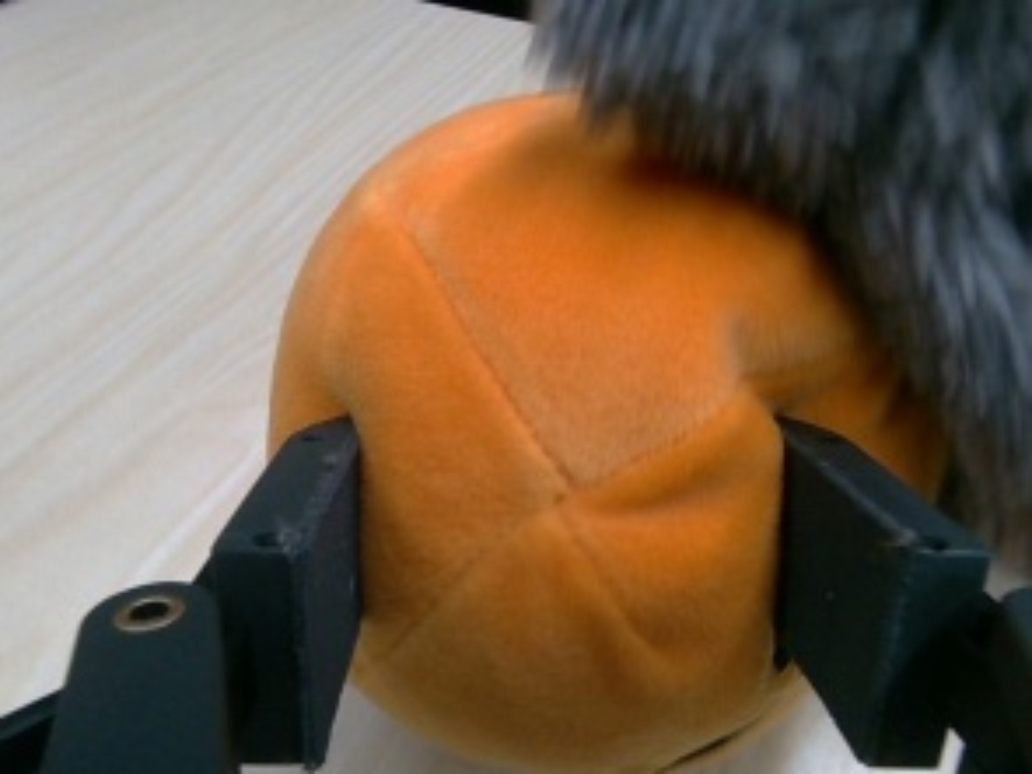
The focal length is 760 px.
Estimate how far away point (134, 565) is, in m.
0.20
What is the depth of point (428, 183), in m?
0.09
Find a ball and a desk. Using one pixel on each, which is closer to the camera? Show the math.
Ball: at (557, 474), depth ≈ 8.1 cm
Desk: at (15, 330), depth ≈ 26.3 cm
Depths: 8.1 < 26.3
Closer: ball
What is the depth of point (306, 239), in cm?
30.0
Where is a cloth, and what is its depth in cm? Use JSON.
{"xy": [977, 225], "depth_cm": 8.8}
